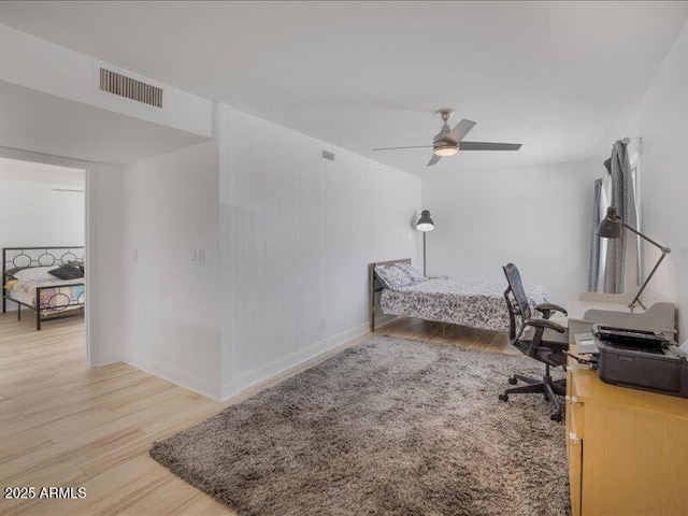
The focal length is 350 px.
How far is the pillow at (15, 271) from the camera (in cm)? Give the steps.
Edges: (4, 275), (26, 266)
Actual size ≈ 40.7 cm
Apparent size = √((26 − 4)² + (275 − 266)²) = 24 px
Depth = focal length × actual size / apparent size = 350 × 40.7 / 24 = 593.5 cm
